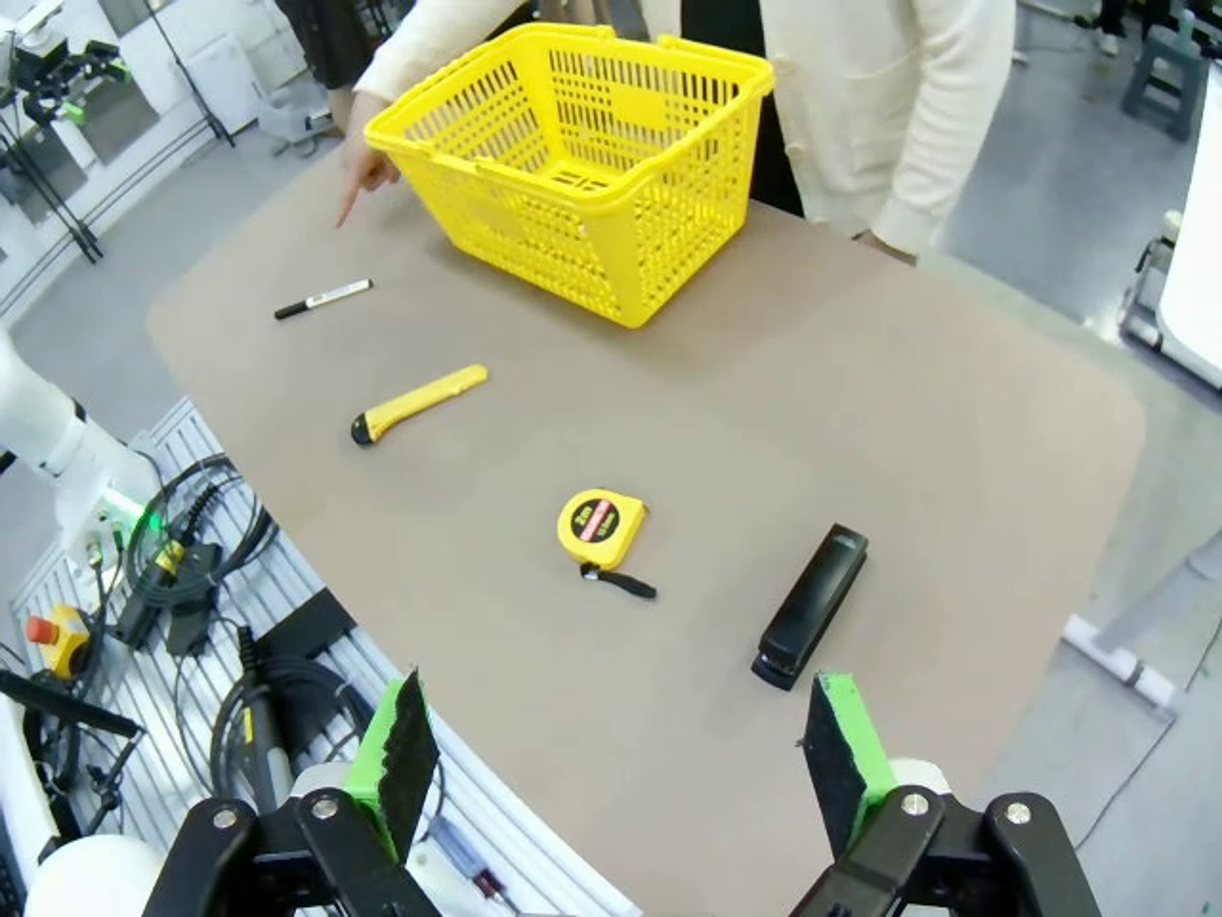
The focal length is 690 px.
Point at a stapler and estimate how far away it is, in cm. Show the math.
Pixel: (812, 604)
Endpoints: (765, 681), (852, 531)
Size in the image = √((852 - 765)² + (681 - 531)²) = 173 px
Actual size ≈ 12.0 cm
Distance = focal length · actual size / size in the image = 690 · 12.0 / 173 = 47.9 cm
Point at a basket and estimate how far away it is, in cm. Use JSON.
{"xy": [575, 155], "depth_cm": 79.5}
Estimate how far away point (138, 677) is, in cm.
72.9
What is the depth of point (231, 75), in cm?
299.8
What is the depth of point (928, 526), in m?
0.495
